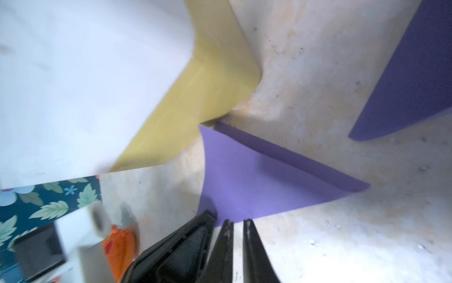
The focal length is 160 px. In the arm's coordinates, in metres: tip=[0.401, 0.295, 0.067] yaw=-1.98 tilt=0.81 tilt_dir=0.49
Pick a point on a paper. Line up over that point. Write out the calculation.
Paper: pixel (261, 180)
Going straight down, the gripper lands at: (274, 201)
Offset right in the picture ≈ -0.010 m
Offset up in the picture ≈ 0.015 m
Picture right, in the arm's axes = (cos(yaw), sin(yaw)) = (cos(-1.98), sin(-1.98)) = (-0.398, -0.917)
Picture up, in the arm's axes = (-sin(yaw), cos(yaw)) = (0.917, -0.398)
Move = offset right × picture right + offset up × picture up = -0.010 × (-0.398, -0.917) + 0.015 × (0.917, -0.398) = (0.018, 0.003) m
Target = tip + move = (0.401, 0.295) + (0.018, 0.003) = (0.419, 0.298) m
Distance to move = √(0.018² + 0.003²) = 0.018 m
Lined up before the move (within 0.02 m)? 0.018 < 0.02, so yes
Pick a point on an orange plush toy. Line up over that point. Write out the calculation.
Orange plush toy: pixel (120, 243)
Going straight down, the gripper lands at: (274, 201)
Offset right in the picture ≈ -0.292 m
Offset up in the picture ≈ -0.134 m
Picture right, in the arm's axes = (cos(yaw), sin(yaw)) = (cos(-1.98), sin(-1.98)) = (-0.398, -0.917)
Picture up, in the arm's axes = (-sin(yaw), cos(yaw)) = (0.917, -0.398)
Move = offset right × picture right + offset up × picture up = -0.292 × (-0.398, -0.917) + (-0.134) × (0.917, -0.398) = (-0.007, 0.321) m
Target = tip + move = (0.401, 0.295) + (-0.007, 0.321) = (0.394, 0.616) m
Distance to move = √((-0.007)² + 0.321²) = 0.321 m
Lined up before the move (within 0.02 m)? 0.321 ≥ 0.02, so no
